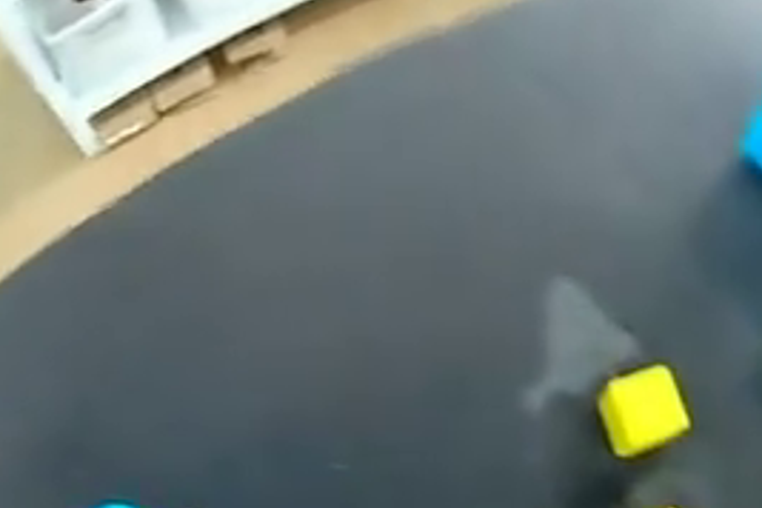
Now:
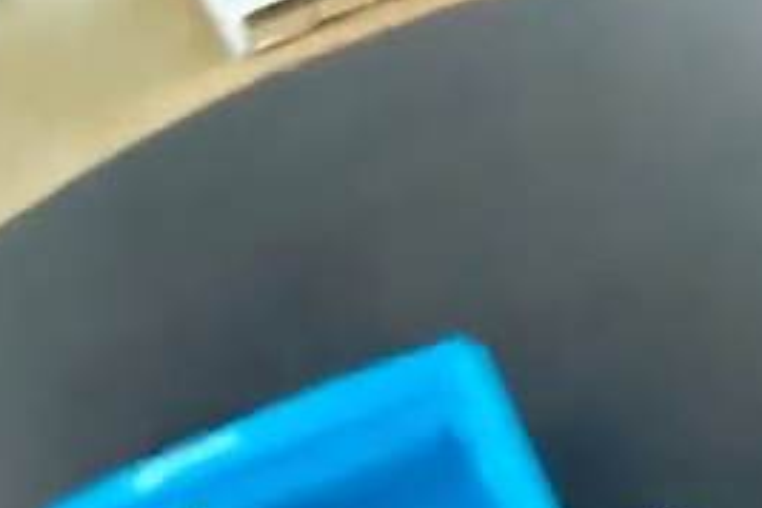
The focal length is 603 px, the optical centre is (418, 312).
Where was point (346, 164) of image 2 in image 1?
[95, 330]
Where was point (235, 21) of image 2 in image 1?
[82, 123]
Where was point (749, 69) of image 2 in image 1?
[440, 171]
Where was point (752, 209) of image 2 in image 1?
[425, 320]
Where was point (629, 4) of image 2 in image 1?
[331, 126]
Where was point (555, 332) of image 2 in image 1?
[247, 460]
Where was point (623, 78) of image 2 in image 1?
[314, 210]
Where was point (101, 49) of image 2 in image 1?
out of view
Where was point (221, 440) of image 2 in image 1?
out of view
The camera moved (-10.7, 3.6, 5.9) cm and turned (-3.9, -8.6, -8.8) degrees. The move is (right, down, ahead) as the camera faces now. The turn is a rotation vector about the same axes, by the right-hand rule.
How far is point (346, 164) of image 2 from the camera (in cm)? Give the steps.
Match in image 1: (95, 330)
Lens distortion: too large to triangulate
Depth ≈ 29.4 cm
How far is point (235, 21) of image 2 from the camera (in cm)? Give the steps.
Match in image 1: (82, 123)
Lens distortion: too large to triangulate
Depth ≈ 131.0 cm
